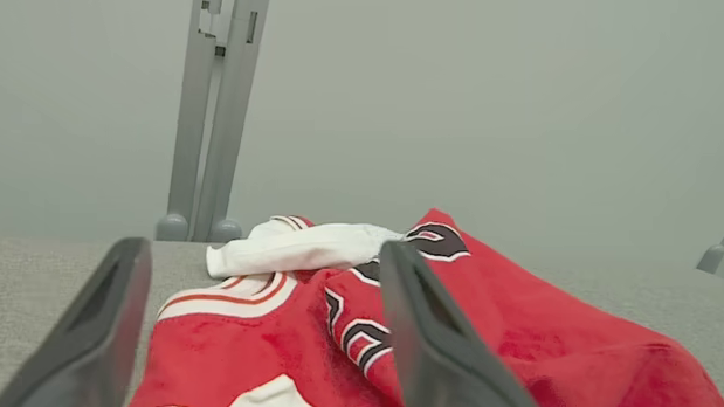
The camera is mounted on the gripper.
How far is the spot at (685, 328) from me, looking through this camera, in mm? Approx. 498 millimetres.
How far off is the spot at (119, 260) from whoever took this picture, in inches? Approx. 3.5 inches.
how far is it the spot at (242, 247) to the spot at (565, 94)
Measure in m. Approx. 0.614 metres.
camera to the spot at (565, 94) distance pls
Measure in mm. Approx. 846 millimetres.
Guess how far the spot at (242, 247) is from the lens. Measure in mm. Approx. 370 millimetres.
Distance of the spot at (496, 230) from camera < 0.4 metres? No.
